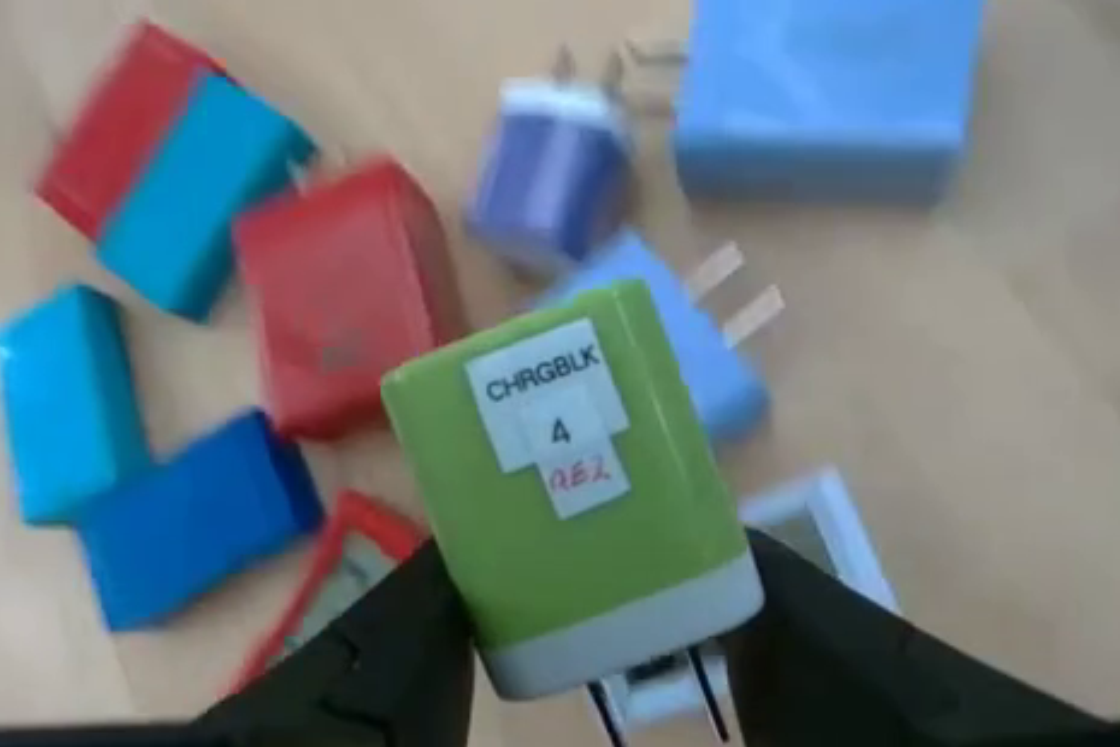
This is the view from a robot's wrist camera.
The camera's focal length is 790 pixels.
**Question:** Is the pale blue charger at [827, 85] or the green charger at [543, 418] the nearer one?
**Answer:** That's the green charger.

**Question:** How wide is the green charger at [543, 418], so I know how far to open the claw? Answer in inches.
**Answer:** I'd put it at 1.1 inches.

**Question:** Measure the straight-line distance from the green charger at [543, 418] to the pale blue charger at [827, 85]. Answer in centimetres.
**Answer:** Looks like 11.5 centimetres.

